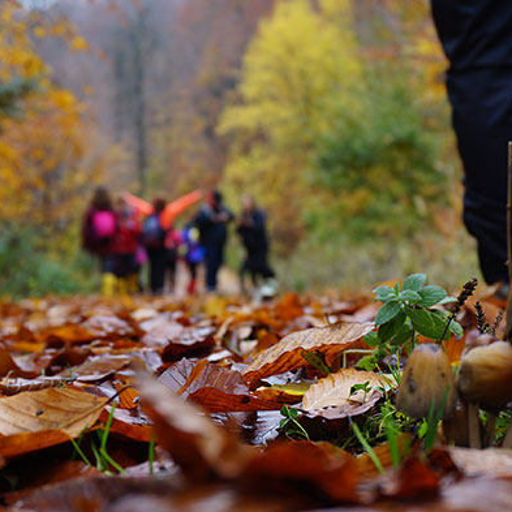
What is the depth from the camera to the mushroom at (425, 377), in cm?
68.4
